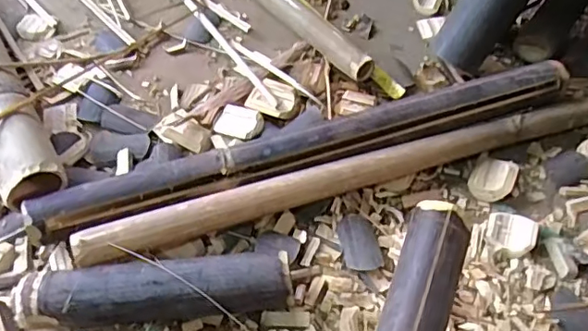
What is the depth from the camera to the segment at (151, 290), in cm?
54.8
